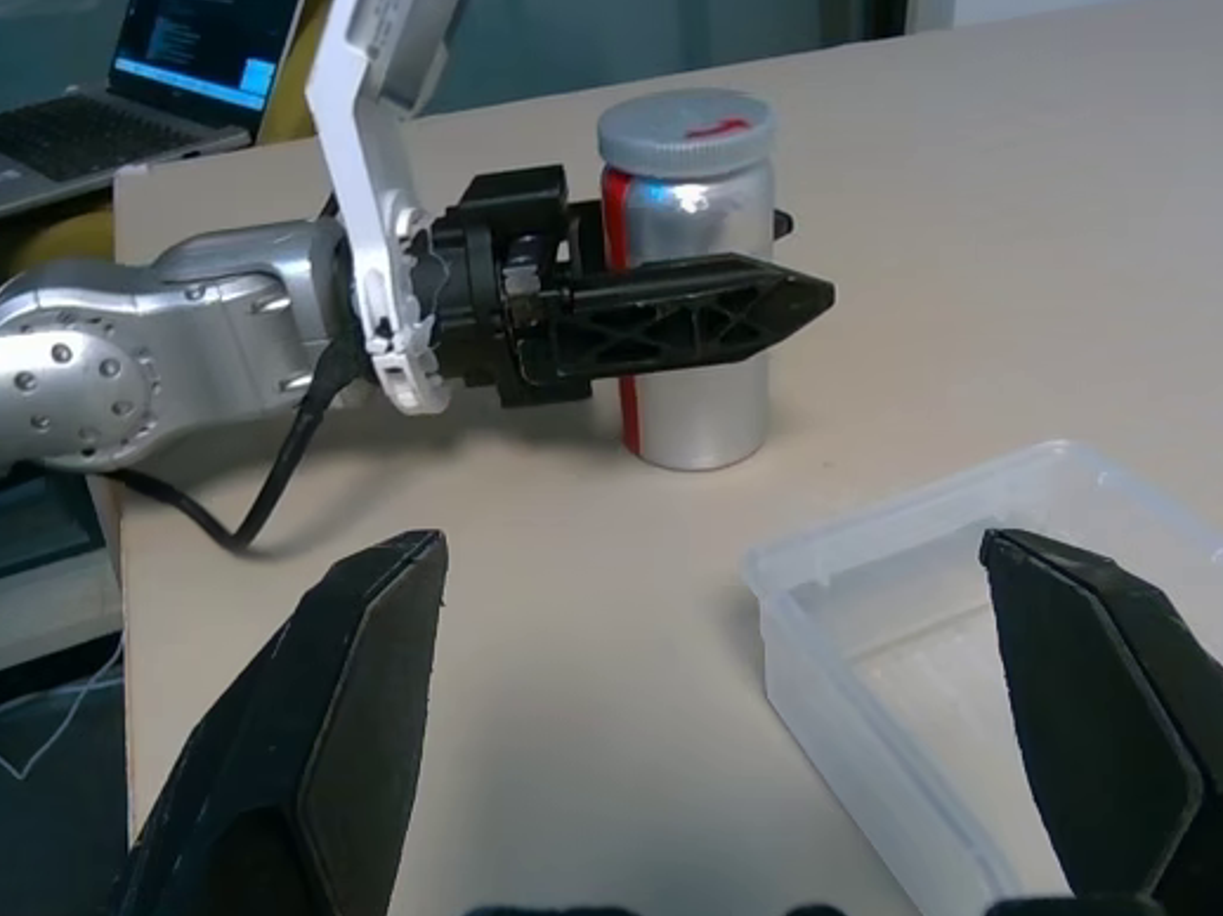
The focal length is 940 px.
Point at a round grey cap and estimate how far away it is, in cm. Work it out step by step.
Position in the image: (688, 133)
Endpoints: (598, 134), (773, 134)
Size in the image = 773 - 598 = 175 px
Real size ~ 5.1 cm
Depth = focal length * real size / size in the image = 940 * 5.1 / 175 = 27.4 cm
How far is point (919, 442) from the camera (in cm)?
33.5
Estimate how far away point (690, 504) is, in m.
0.32
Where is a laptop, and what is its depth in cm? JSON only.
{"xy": [211, 20], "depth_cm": 72.8}
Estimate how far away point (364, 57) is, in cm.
24.9
